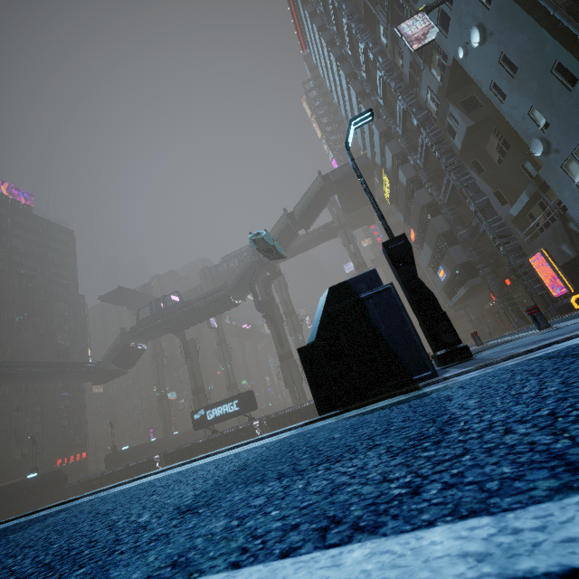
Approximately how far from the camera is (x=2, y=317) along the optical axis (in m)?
46.2

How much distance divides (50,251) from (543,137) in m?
75.0

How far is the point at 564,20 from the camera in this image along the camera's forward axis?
1085 centimetres

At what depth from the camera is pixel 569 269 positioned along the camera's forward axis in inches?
632

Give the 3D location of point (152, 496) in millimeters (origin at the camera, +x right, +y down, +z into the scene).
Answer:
(-1142, 1722, 2412)

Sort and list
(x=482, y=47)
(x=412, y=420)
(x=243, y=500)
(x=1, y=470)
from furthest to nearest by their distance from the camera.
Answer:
(x=1, y=470) > (x=482, y=47) > (x=412, y=420) > (x=243, y=500)

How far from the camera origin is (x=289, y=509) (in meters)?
1.02

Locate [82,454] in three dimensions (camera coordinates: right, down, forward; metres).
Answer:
(-34.57, 27.61, 48.41)

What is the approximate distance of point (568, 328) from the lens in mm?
4980

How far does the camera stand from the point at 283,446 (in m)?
2.67

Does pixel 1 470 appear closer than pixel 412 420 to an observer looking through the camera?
No

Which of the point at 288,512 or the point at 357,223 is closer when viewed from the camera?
the point at 288,512

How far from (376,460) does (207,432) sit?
48.5m

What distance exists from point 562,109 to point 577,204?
4336 millimetres

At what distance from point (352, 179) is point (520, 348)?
41.2m

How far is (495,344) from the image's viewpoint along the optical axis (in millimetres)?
9305

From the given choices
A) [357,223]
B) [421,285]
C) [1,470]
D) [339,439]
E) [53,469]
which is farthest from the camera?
[357,223]

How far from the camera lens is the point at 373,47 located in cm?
2405

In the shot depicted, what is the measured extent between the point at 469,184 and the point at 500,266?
7783mm

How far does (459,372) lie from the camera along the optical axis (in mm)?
3750

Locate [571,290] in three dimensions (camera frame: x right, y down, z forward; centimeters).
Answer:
(1360, 7, 1397)

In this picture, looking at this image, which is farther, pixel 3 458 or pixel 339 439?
pixel 3 458

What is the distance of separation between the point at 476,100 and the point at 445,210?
24.4ft
